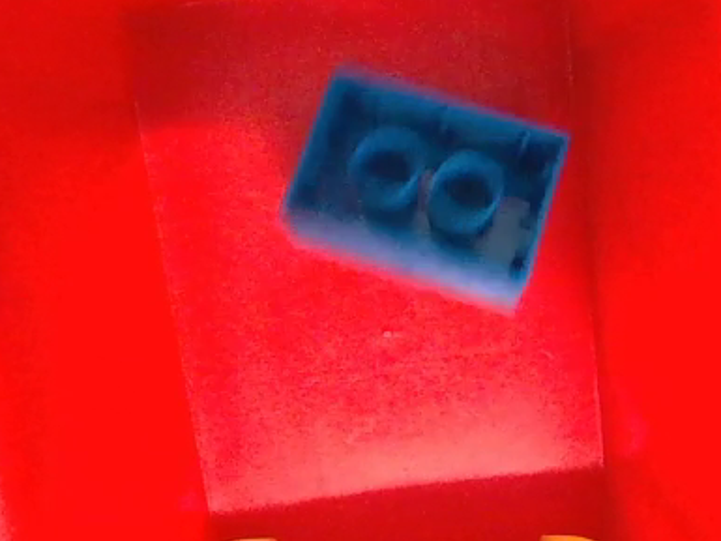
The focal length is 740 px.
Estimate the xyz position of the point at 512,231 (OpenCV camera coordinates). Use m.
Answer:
(0.030, -0.008, 0.144)

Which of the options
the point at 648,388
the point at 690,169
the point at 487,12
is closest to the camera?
the point at 690,169

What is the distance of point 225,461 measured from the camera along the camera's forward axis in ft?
0.582

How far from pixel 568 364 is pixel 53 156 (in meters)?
0.118

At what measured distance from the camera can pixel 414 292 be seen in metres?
0.171

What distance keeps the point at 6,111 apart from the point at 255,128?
0.062 meters

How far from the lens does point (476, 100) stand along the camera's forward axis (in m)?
0.164

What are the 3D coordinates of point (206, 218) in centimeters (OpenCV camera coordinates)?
(-3.5, -1.2, 16.9)

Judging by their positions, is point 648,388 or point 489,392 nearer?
point 648,388

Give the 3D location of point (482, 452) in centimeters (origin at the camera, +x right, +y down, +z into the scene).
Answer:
(3.0, 4.4, 17.5)

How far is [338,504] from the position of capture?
0.178 m

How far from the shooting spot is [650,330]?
134 millimetres

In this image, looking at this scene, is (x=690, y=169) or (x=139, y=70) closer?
(x=690, y=169)

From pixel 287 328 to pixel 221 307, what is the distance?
0.052 feet

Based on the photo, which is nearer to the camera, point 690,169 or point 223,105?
point 690,169

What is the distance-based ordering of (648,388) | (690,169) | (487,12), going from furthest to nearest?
(487,12), (648,388), (690,169)

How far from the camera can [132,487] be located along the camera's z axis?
0.461ft

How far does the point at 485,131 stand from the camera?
14.7 cm

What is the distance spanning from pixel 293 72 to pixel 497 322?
0.241 ft

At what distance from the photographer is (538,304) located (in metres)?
0.170

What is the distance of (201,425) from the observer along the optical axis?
176 millimetres

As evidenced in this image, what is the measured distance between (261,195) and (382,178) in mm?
36

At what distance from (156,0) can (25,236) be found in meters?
0.066
